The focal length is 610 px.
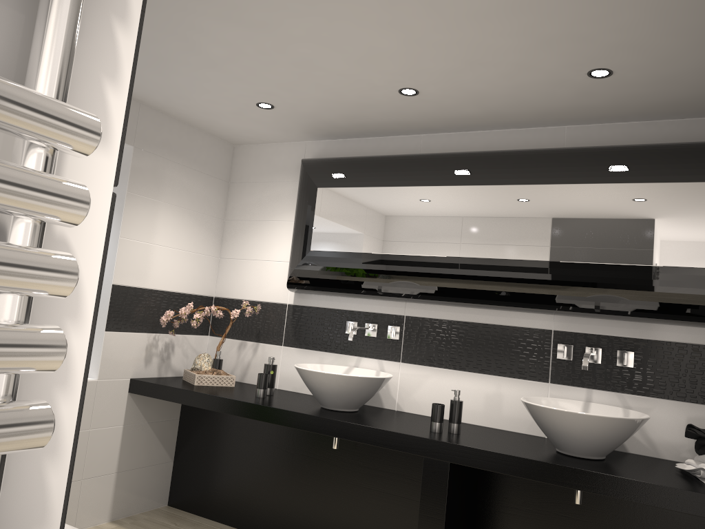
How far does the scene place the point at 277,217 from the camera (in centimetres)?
423

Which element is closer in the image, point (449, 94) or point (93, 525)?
point (449, 94)

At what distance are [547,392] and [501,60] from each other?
67.3 inches

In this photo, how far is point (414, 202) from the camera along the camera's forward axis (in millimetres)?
3454

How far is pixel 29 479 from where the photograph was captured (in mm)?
324

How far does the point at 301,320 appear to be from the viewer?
13.1ft

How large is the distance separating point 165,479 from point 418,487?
1782 mm

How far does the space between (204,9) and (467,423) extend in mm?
2472

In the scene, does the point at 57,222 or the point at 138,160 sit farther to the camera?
the point at 138,160

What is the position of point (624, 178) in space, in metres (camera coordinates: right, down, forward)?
(1.31, -0.32, 2.95)

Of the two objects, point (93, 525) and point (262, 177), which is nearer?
point (93, 525)

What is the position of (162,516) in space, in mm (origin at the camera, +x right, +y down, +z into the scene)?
(-1191, 1711, 3833)

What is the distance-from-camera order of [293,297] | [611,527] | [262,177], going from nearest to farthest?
[611,527] → [293,297] → [262,177]

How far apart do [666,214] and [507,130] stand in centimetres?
104

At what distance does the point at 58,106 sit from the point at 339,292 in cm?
350

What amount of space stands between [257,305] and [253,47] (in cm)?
193

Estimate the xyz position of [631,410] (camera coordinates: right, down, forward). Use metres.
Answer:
(1.33, 0.79, 2.90)

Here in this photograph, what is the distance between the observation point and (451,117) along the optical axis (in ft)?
11.3

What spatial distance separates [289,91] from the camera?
330cm

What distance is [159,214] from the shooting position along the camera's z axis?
3907 millimetres

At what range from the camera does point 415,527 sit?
3232 millimetres

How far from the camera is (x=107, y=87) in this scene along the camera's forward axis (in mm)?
358

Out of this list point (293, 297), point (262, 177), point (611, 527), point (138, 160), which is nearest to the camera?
point (611, 527)
